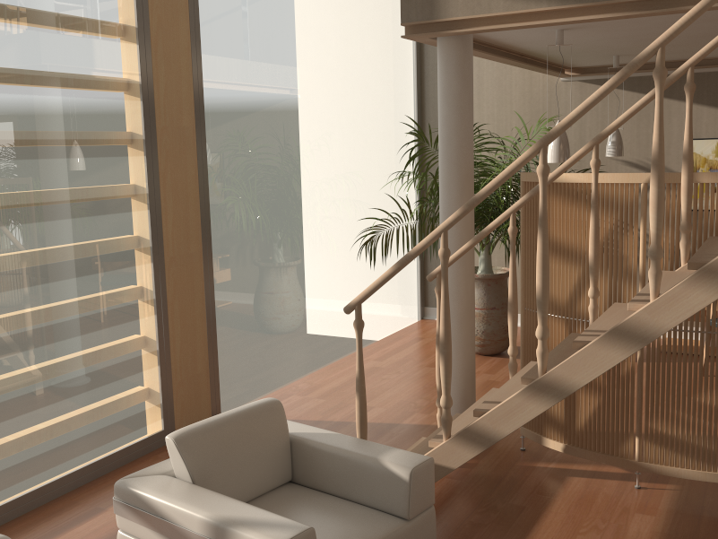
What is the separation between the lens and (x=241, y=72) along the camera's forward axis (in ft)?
18.1

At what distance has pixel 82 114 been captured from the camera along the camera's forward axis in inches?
169

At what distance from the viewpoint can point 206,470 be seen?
307 centimetres

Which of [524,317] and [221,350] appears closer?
[524,317]

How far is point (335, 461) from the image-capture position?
10.8ft

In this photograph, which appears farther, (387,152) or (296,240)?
(387,152)

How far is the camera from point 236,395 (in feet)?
18.5

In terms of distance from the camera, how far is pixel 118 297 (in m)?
4.58

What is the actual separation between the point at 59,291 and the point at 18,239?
37 centimetres

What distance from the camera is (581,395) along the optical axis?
4.29m

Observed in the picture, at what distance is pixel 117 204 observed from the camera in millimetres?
4540

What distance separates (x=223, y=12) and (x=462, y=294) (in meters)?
2.49

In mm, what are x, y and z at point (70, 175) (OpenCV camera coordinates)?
(-1535, -501, 4234)

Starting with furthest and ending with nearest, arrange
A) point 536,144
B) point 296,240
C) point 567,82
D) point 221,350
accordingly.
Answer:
point 567,82 → point 296,240 → point 221,350 → point 536,144

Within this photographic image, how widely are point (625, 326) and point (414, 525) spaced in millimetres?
1114

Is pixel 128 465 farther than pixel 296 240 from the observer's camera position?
No

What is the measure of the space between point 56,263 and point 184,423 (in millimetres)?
1470

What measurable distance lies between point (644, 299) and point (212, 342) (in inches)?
122

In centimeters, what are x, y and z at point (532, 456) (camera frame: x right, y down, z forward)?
(101, 109, 463)

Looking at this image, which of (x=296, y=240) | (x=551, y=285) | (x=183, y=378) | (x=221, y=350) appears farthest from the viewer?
(x=296, y=240)

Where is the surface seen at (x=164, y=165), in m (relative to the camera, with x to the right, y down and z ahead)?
(-1.19, -0.63, 4.86)

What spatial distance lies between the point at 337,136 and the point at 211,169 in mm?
1687

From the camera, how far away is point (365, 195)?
282 inches
